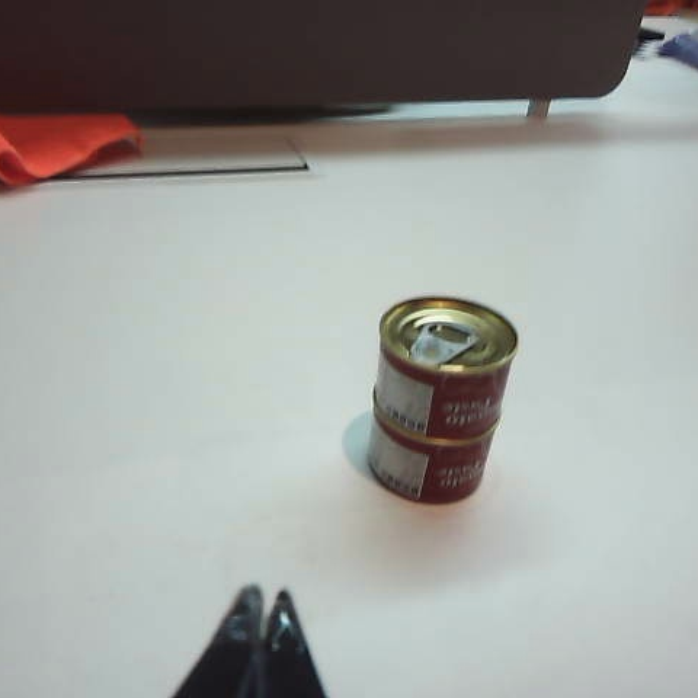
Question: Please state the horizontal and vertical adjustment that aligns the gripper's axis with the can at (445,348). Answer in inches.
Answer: Right by 2.0in, then down by 1.6in

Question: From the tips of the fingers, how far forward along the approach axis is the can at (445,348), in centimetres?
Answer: 15.4cm

